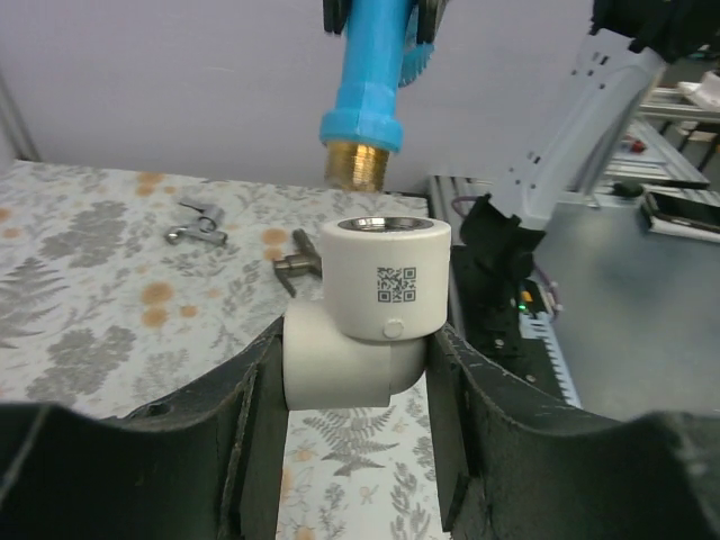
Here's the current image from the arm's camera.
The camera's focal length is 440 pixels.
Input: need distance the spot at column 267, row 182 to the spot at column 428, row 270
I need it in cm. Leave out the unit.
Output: 75.3
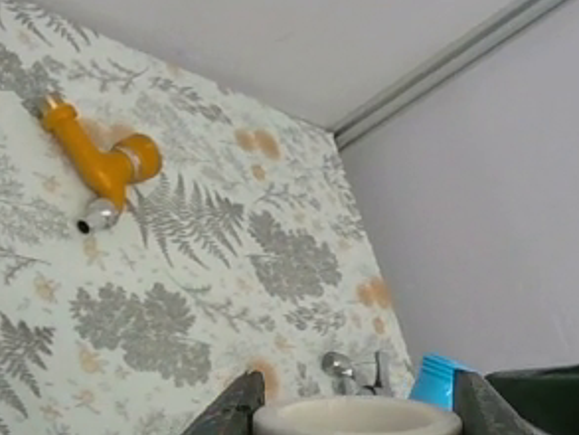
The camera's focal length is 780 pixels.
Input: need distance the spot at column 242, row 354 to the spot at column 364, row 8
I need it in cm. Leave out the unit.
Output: 40.2
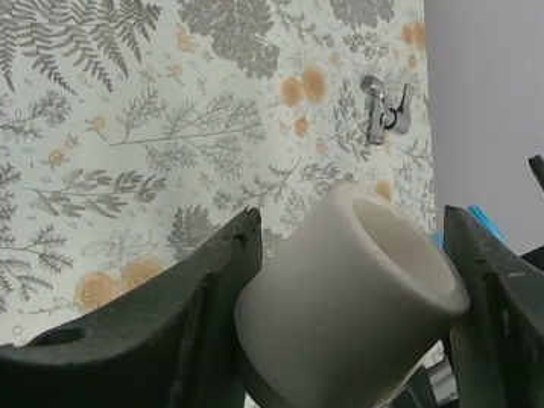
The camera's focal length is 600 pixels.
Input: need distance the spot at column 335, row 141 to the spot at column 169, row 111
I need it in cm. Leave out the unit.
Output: 23.0
